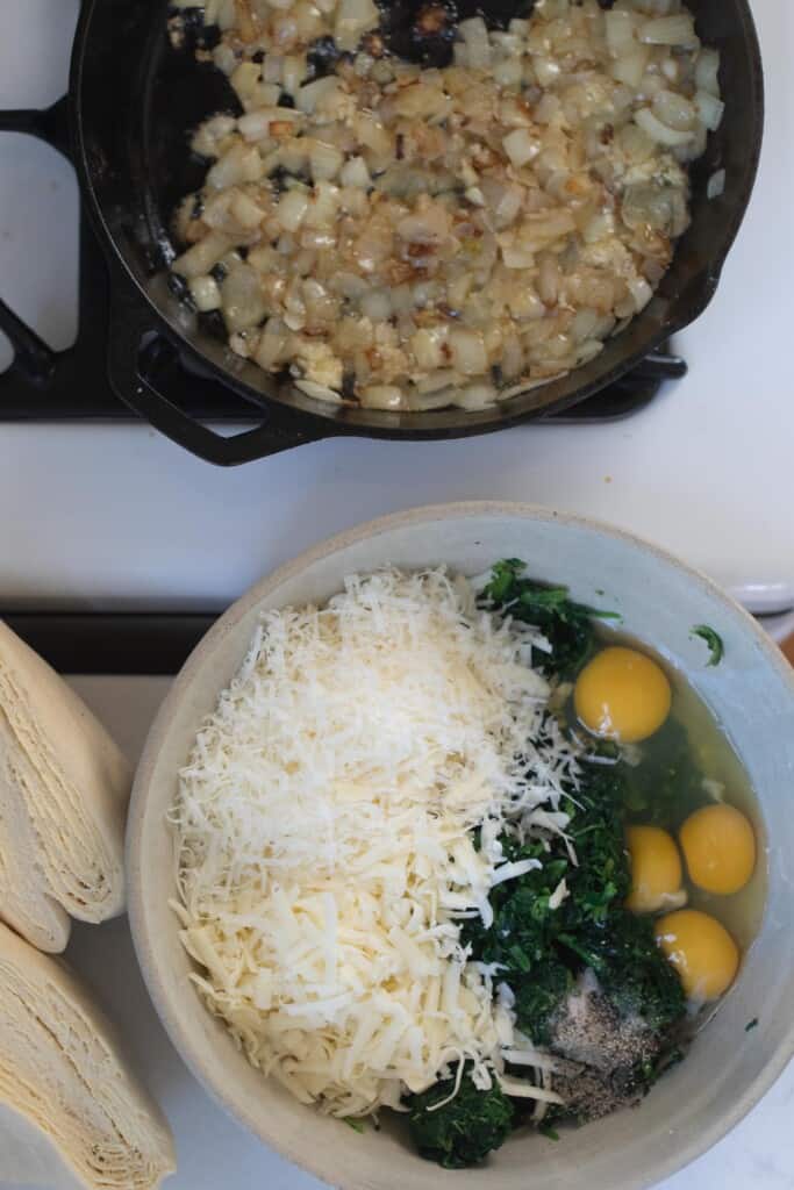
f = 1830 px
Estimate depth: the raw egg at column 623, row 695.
approx. 0.751 metres
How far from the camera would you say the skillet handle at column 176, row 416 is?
approx. 0.709 metres
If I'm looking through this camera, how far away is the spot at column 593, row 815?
approx. 0.752 metres
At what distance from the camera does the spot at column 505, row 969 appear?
approx. 0.738 metres
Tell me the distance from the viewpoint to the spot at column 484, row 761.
approx. 0.730 metres
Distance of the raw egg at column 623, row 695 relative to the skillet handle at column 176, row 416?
approx. 0.215 metres
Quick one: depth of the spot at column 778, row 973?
approx. 0.722 metres
